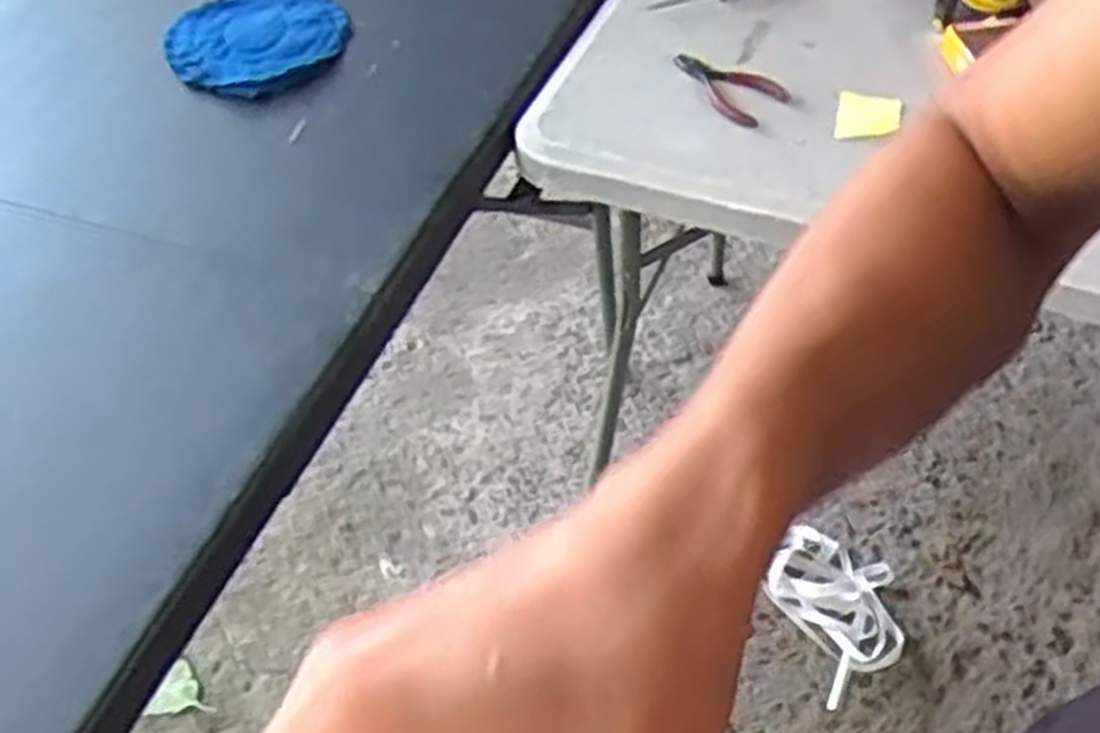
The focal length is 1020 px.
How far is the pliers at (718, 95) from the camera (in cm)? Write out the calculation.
Edge pixels: (676, 68), (791, 98)
Physical size parallel to the image plane ≈ 10.3 cm
Size in pixels = √((791 - 676)² + (98 - 68)²) = 119 px
Distance from the camera = focal length · physical size / size in pixels = 1020 · 10.3 / 119 = 88.3 cm
